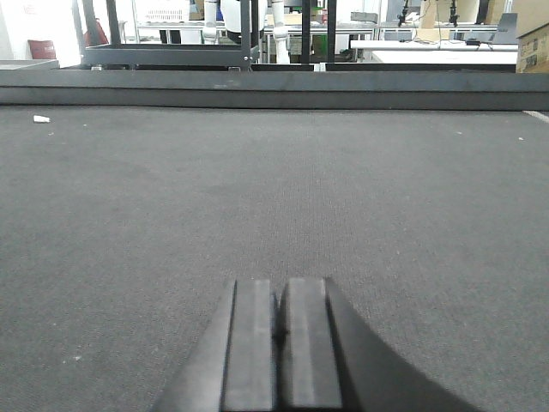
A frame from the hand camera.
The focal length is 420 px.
**Question:** Is the spot at pixel [177, 397] further back in the scene than the spot at pixel [399, 233]?
**Answer:** No

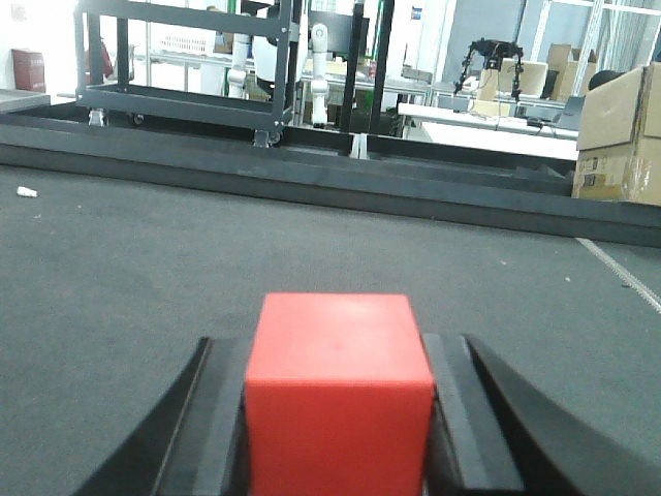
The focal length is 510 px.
**Question:** Is the spot at pixel [170, 336] further back in the scene than the spot at pixel [35, 373]?
**Answer:** Yes

